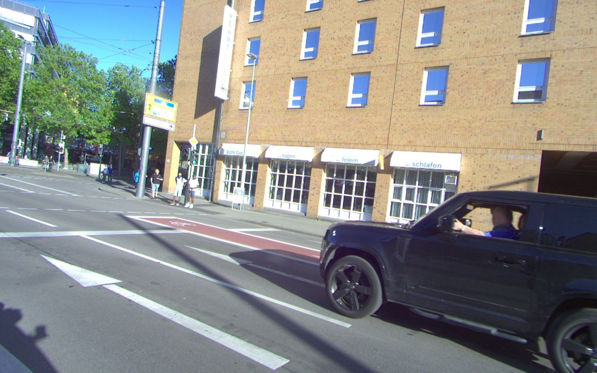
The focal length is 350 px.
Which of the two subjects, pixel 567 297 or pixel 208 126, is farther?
pixel 208 126

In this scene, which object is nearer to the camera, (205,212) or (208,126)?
(205,212)

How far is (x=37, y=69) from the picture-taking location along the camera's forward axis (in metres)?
58.0

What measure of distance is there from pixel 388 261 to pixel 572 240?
2030 millimetres

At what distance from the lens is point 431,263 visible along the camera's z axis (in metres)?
4.10

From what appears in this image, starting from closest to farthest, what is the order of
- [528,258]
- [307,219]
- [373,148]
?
[528,258] < [373,148] < [307,219]

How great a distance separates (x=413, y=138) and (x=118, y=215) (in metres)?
13.1

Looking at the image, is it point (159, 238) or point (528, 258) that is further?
point (159, 238)

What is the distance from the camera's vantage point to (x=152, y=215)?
13598 mm

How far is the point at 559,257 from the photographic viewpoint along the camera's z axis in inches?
139

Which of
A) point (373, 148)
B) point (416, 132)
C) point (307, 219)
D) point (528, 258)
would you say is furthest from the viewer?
point (307, 219)

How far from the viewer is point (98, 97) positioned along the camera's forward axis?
59.5 metres

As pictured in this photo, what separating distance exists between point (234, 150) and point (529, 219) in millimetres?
19701

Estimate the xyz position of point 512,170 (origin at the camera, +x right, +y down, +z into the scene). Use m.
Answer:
(8.98, -0.63, 14.37)

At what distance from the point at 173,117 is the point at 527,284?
22.3 meters

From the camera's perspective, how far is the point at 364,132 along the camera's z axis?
59.2 ft

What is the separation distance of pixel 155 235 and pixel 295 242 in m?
4.36

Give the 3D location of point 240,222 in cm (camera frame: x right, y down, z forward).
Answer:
(-264, 157, 1587)

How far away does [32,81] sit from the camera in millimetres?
58012

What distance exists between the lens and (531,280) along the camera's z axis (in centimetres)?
358

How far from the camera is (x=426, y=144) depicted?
16.3 meters

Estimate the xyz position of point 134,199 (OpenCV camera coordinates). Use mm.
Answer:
(-9622, 736, 20501)

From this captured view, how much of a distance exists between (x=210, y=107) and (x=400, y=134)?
13740 mm
